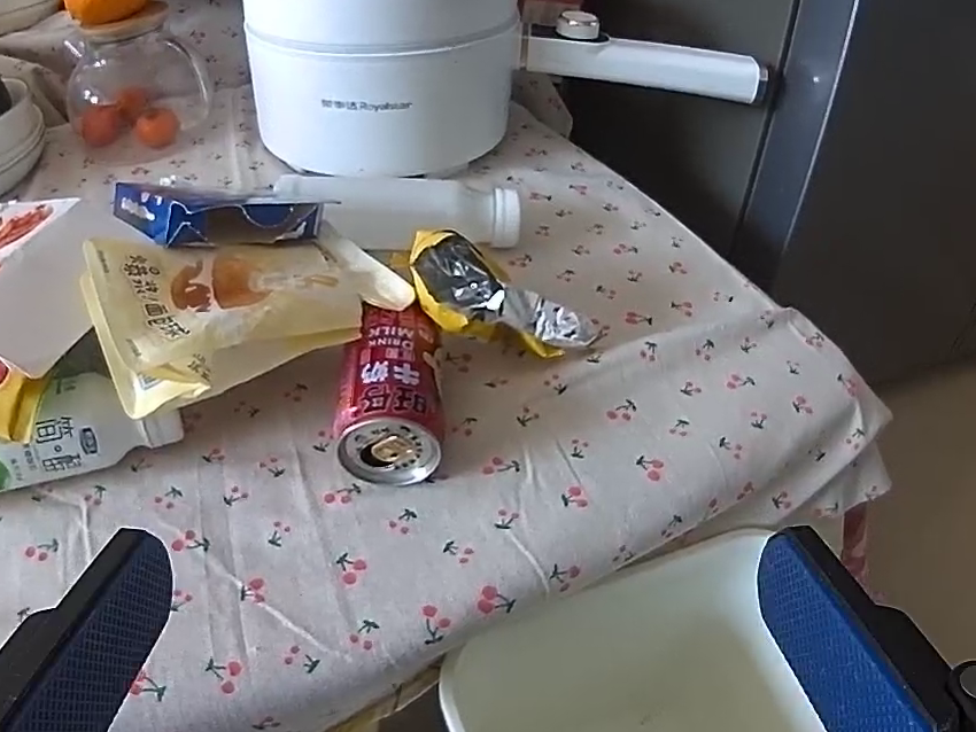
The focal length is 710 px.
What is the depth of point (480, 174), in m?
0.555
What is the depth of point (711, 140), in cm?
65.5
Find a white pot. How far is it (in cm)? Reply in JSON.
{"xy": [382, 24], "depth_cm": 43.6}
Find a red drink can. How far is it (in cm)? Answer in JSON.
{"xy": [389, 407], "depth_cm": 30.3}
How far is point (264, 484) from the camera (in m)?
0.326
